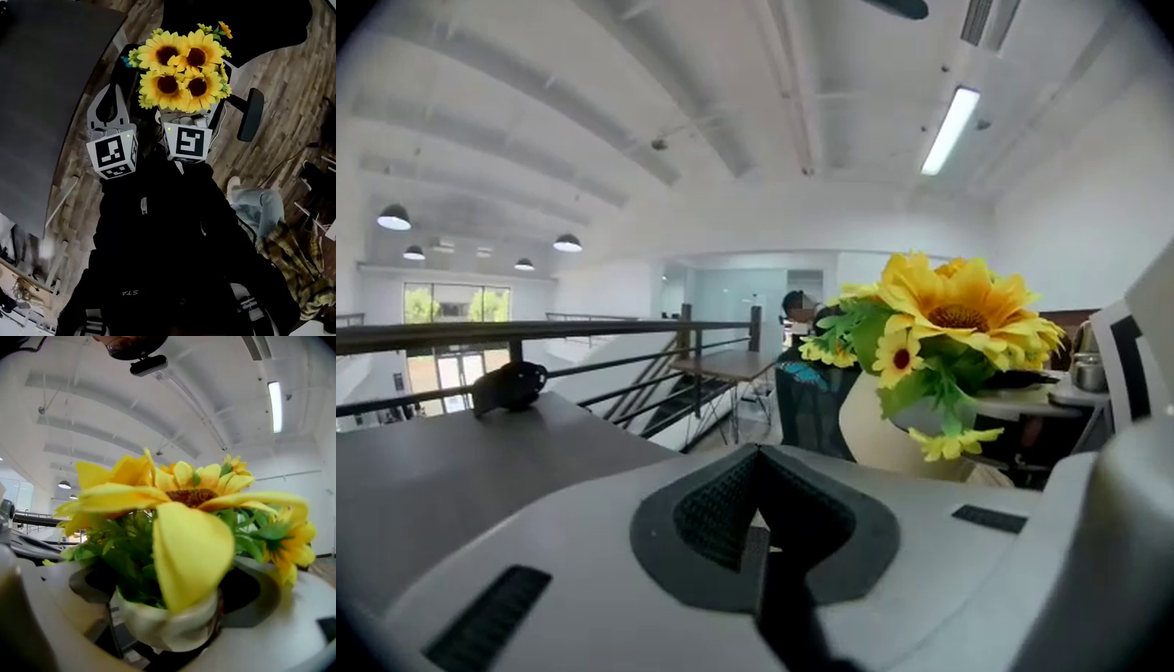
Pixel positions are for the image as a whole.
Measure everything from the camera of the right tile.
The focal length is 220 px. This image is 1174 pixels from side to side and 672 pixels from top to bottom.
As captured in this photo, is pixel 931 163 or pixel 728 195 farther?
pixel 728 195

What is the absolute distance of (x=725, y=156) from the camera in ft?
9.373

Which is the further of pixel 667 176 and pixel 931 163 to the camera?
pixel 667 176

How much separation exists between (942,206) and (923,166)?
2.791 feet

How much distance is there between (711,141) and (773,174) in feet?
3.657

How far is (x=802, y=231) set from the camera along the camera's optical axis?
3.046 meters

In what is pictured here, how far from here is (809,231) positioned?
3.032 metres

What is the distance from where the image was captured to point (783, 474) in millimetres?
87

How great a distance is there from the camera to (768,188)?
3108mm

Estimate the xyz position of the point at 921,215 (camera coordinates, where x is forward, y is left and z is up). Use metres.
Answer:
(2.714, -2.607, 1.906)

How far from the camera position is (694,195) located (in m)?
3.291

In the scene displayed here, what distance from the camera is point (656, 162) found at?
2.974m

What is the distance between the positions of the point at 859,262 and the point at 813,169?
1630mm

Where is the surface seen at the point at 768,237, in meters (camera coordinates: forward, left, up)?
(3.132, -0.197, 1.492)

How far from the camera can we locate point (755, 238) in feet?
10.391

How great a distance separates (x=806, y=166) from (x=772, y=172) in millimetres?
554

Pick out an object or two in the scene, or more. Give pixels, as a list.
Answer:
- sunflowers [958,318]

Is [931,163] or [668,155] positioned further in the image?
[668,155]
